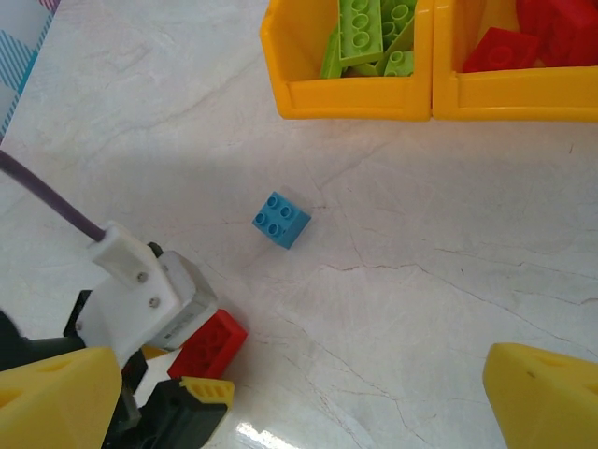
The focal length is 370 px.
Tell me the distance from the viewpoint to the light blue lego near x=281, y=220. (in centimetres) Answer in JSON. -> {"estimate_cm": 28.2}
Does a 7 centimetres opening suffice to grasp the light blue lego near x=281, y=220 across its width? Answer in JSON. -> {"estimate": true}
